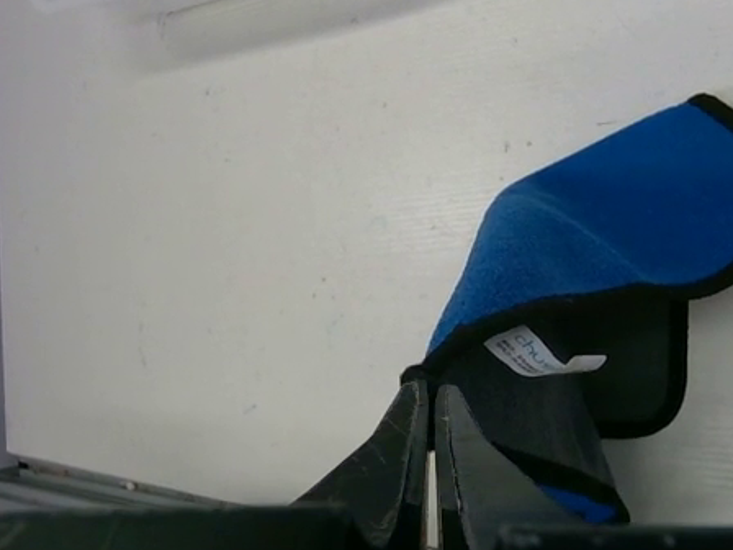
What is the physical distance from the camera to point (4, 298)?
0.779 meters

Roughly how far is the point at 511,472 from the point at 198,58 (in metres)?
0.558

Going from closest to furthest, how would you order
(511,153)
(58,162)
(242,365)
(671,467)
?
(671,467)
(511,153)
(242,365)
(58,162)

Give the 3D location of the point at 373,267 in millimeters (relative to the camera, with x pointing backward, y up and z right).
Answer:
(-464, 5, 6)

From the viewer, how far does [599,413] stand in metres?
0.359

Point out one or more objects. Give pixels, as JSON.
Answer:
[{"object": "towel", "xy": [622, 221]}]

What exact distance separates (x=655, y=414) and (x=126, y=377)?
19.34 inches

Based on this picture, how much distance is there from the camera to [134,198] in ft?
2.075

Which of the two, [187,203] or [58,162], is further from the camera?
[58,162]

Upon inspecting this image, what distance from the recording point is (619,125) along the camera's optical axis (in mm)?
361

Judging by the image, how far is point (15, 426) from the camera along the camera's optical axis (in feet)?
2.511

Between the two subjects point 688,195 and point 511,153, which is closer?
point 688,195

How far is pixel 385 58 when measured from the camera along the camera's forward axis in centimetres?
46.2

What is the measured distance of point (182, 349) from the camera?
0.590 m

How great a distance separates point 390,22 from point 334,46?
5.0 cm

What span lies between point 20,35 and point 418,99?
531mm

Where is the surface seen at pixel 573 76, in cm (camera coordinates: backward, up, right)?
(-37.9, 11.8, 12.3)

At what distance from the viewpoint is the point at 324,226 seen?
0.492 m
